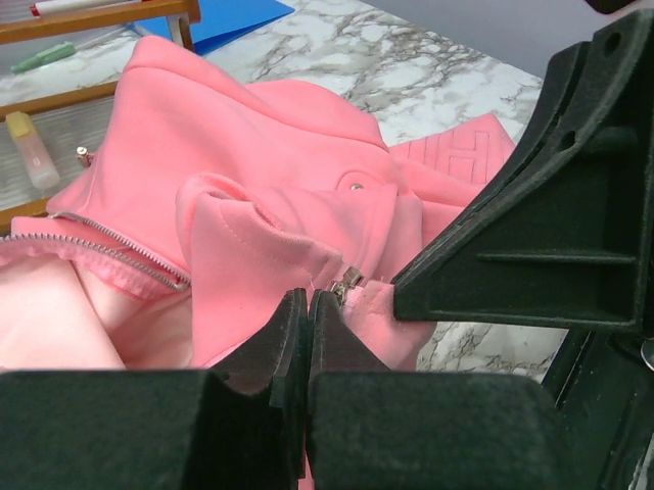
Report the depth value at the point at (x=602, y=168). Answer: 5.3 inches.
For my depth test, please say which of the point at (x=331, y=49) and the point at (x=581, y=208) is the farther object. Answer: The point at (x=331, y=49).
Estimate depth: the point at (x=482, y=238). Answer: 5.6 inches.
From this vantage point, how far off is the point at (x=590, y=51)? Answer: 5.3 inches.
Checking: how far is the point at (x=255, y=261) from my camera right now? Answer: 6.5 inches.
